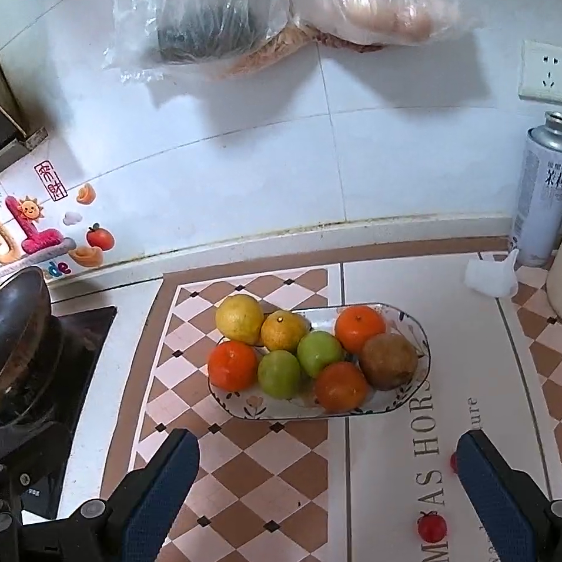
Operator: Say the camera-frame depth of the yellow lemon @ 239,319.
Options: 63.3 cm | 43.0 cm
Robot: 43.0 cm
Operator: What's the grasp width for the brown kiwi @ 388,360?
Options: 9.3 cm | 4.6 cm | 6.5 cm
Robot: 6.5 cm
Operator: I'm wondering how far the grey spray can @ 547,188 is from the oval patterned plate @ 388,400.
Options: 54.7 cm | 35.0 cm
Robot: 35.0 cm
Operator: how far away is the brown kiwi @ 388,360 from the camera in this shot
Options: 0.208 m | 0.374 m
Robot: 0.374 m
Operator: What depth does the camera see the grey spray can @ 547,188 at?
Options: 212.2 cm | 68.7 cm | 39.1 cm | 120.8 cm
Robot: 39.1 cm
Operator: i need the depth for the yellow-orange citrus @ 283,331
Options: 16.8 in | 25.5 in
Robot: 16.8 in
